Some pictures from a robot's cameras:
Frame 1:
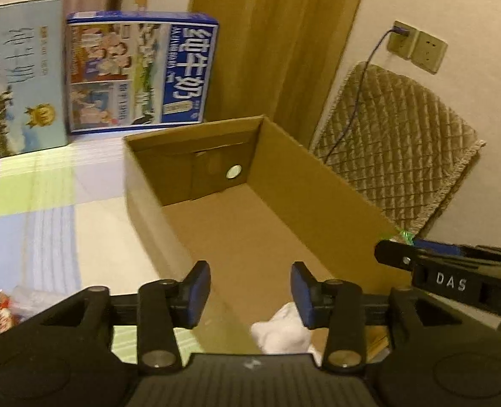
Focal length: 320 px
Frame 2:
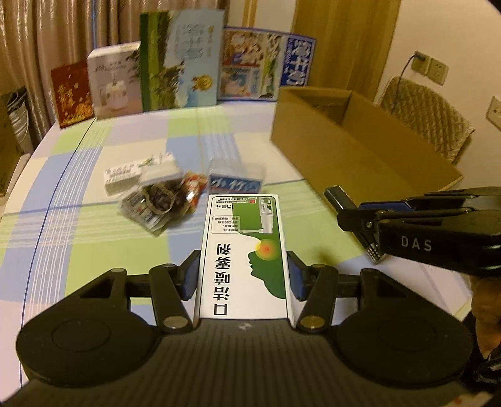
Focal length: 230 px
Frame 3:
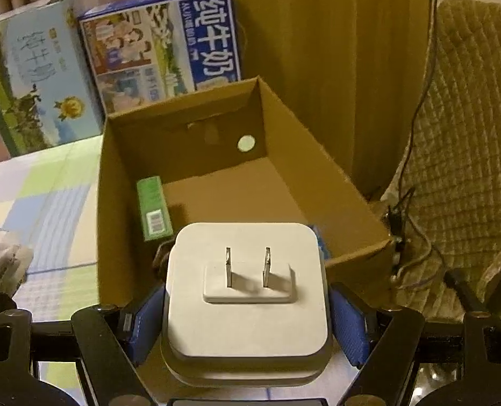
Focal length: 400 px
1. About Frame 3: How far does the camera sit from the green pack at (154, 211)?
From the lens, the green pack at (154, 211) is about 44.6 centimetres away.
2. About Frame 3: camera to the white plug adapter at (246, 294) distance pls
The camera's distance to the white plug adapter at (246, 294) comes out to 12.0 centimetres.
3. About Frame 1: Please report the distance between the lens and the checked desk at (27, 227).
The camera is separated from the checked desk at (27, 227) by 36.1 centimetres.
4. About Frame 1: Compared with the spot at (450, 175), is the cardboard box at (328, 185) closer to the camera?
Yep
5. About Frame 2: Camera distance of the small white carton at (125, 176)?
Seen from the camera, the small white carton at (125, 176) lies at a depth of 33.7 centimetres.
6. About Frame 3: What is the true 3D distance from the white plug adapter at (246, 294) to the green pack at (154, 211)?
distance from the white plug adapter at (246, 294) to the green pack at (154, 211) is roughly 34.3 centimetres
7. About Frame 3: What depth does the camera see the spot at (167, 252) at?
The distance between the lens and the spot at (167, 252) is 40.6 centimetres.
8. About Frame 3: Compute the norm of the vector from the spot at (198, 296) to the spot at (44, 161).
The distance of the spot at (198, 296) from the spot at (44, 161) is about 67.1 centimetres.
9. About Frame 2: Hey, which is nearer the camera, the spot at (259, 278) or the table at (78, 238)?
Of the spot at (259, 278) and the table at (78, 238), the lower depth value goes to the spot at (259, 278).
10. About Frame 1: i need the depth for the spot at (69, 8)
The spot at (69, 8) has a depth from the camera of 100.0 centimetres.
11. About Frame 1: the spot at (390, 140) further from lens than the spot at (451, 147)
Yep
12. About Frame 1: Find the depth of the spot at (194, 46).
The camera sees the spot at (194, 46) at a depth of 52.7 centimetres.
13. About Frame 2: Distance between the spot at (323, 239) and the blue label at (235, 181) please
A string stretched from the spot at (323, 239) to the blue label at (235, 181) would measure 15.1 centimetres.
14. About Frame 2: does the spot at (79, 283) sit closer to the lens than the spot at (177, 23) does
Yep
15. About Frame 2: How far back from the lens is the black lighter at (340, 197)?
Along the camera's viewing axis, the black lighter at (340, 197) is 19.9 centimetres out.
